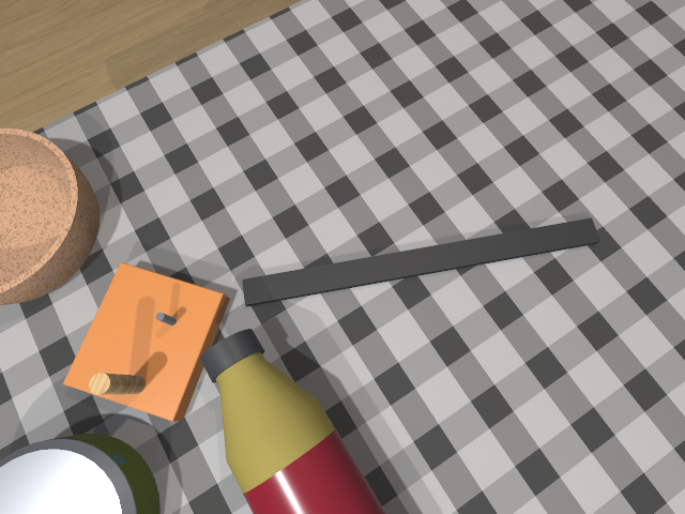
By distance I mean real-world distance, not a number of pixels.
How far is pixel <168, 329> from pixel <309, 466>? approximately 4 inches
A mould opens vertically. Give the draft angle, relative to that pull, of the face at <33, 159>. approximately 15°
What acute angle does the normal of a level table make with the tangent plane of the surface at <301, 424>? approximately 54°
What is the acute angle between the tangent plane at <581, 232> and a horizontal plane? approximately 0°
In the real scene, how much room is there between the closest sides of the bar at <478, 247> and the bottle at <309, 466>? approximately 1 inch
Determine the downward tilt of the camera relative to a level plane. approximately 73°
